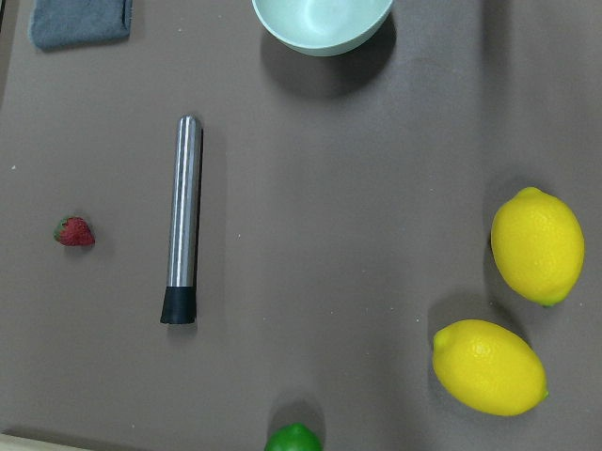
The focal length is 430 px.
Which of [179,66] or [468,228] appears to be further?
[179,66]

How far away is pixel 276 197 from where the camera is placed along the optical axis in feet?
1.399

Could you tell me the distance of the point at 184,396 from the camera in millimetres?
425

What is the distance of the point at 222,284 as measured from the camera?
428mm

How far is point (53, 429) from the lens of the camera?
0.451 metres

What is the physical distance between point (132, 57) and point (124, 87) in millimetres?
35

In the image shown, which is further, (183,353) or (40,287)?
(40,287)

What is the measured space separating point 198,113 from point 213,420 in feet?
1.008

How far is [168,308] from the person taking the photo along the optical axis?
41.0cm

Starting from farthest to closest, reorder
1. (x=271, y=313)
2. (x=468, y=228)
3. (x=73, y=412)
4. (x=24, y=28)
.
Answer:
(x=24, y=28) → (x=73, y=412) → (x=271, y=313) → (x=468, y=228)

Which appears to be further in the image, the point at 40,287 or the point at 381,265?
the point at 40,287

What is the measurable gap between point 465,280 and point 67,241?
389mm

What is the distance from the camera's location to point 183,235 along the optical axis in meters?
0.420

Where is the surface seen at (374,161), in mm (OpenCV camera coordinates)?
(69, -60, 410)

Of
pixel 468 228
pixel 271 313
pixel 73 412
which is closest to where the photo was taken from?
pixel 468 228

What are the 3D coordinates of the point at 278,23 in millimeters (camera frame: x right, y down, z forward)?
(-22, -188, 408)

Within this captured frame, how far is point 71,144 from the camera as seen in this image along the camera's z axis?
482 millimetres

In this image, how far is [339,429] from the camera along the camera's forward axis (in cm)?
39.2

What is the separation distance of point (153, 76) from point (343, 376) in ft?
1.198

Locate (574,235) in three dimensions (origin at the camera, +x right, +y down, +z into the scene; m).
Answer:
(0.199, 0.008, 0.317)

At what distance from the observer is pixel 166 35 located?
1.545 feet

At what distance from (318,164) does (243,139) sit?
0.271 feet

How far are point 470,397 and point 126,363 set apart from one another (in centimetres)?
32.6
